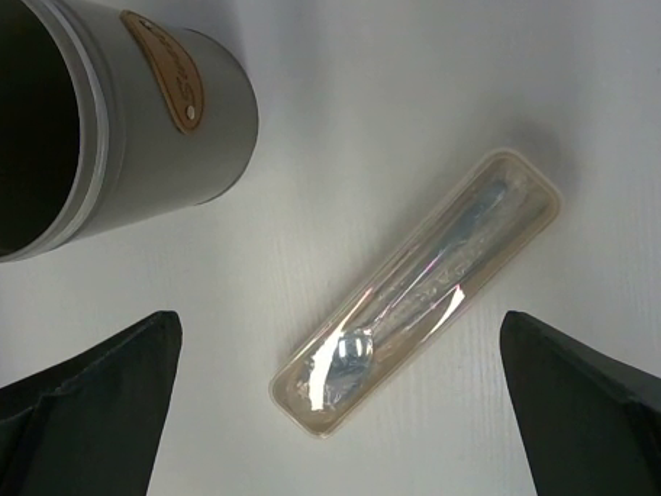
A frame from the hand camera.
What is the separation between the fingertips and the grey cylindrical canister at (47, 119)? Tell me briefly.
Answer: Measured from the fingertips, the grey cylindrical canister at (47, 119) is 24.3 centimeters away.
